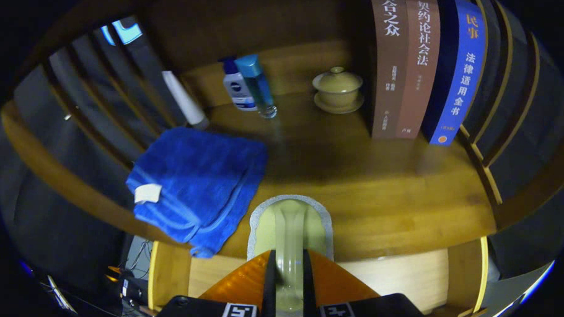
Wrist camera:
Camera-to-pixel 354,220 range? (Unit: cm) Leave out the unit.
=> 21.3
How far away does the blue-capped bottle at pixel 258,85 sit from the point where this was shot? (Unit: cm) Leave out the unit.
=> 30.0
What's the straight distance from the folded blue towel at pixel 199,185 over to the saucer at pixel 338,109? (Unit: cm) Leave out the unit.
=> 24.7
